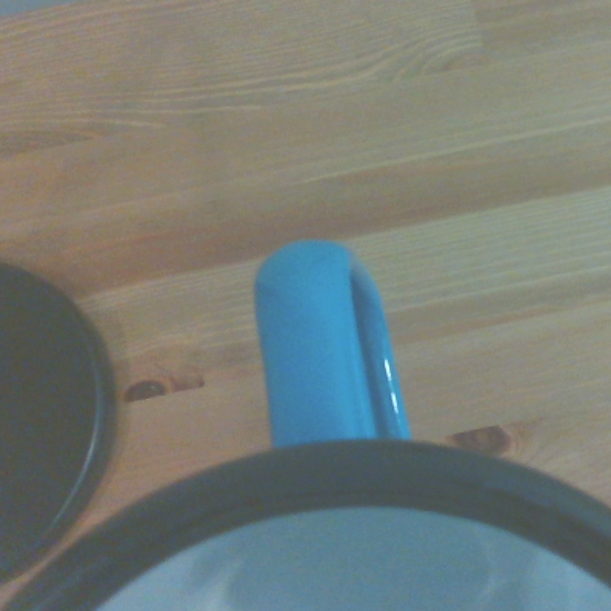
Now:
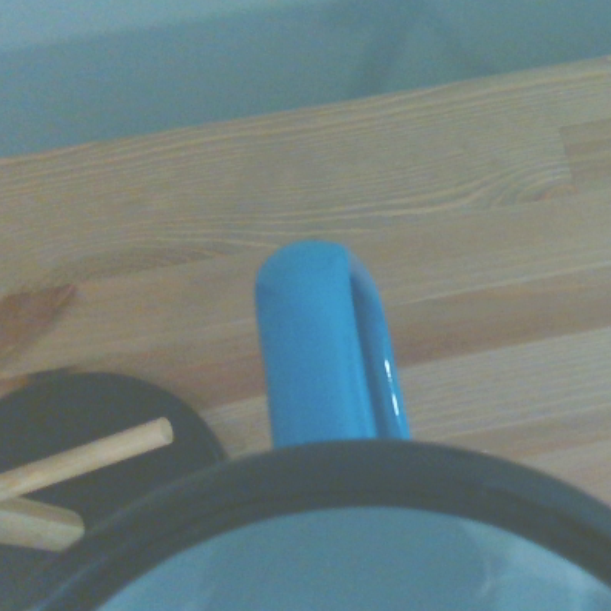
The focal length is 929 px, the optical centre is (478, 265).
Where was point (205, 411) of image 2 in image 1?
[81, 298]
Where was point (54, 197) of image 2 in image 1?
out of view
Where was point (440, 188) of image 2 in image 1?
[340, 60]
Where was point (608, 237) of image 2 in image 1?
[521, 108]
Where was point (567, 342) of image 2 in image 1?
[472, 220]
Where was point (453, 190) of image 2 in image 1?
[353, 61]
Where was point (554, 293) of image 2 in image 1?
[461, 168]
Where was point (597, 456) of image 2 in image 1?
[502, 338]
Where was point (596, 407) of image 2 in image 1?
[502, 287]
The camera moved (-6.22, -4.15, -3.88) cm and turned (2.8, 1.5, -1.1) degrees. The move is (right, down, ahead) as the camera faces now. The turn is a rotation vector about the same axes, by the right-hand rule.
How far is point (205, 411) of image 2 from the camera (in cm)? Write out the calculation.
Same point in image 1: (81, 298)
Lens distortion: small
Without the rotation = (81, 298) rotated by (-2.8, -1.5, 1.1) degrees = (50, 336)
Disparity in x = 50 - 205 = -155 px
Pixels from centre = 50 - 478 = -428 px
Depth = (focal length · move right - pixels from centre · move ahead) / disparity = (929 · (-6.22) - (-428) · (-3.88)) / (-155) = (-5778.38 - 1660.64) / (-155) = -7439.02 / (-155) = 48.0 cm
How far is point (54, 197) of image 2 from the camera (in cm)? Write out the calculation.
Same point in image 1: out of view, so can't triangulate
Estimated depth ≈ 53.5 cm
